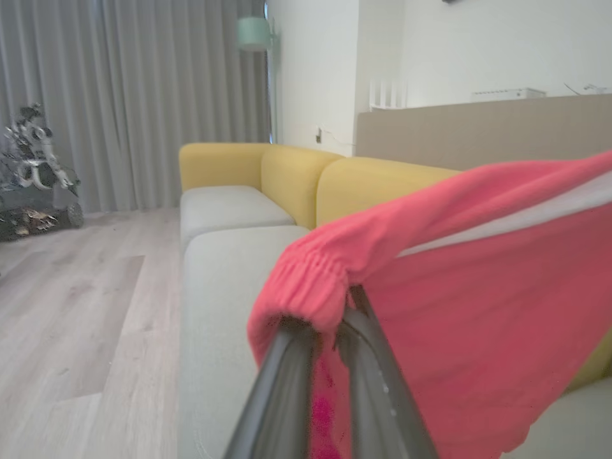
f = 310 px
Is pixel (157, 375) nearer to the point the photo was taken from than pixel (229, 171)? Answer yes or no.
Yes.
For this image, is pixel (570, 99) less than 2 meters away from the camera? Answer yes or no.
Yes.
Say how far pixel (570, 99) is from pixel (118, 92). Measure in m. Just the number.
3.40
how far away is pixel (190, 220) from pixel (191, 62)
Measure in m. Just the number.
2.20
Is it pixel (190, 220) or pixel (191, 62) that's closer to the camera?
pixel (190, 220)
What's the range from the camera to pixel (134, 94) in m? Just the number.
3.02
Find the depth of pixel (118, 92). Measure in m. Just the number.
2.97
